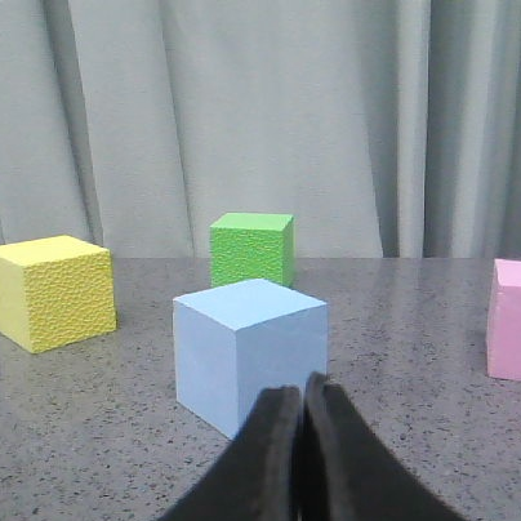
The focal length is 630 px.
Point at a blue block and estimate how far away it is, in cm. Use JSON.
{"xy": [249, 335], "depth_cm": 29.9}
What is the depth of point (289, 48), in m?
0.598
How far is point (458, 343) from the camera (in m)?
0.435
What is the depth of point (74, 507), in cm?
26.4
